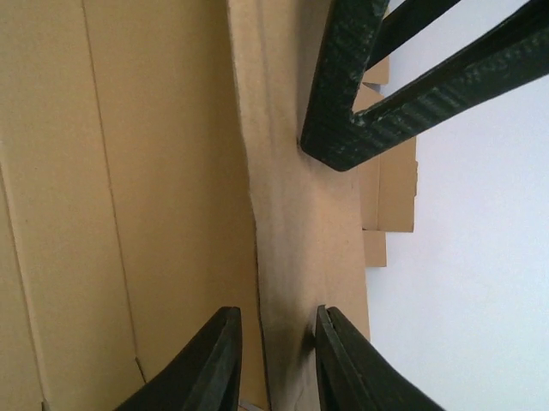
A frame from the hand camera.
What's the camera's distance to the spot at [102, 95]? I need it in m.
0.211m
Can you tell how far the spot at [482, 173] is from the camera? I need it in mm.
484mm
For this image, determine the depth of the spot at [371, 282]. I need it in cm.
55.4cm
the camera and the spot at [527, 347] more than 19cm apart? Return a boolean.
true
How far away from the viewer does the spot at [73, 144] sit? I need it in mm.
202mm
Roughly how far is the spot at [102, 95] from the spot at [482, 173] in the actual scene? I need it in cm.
49.7cm
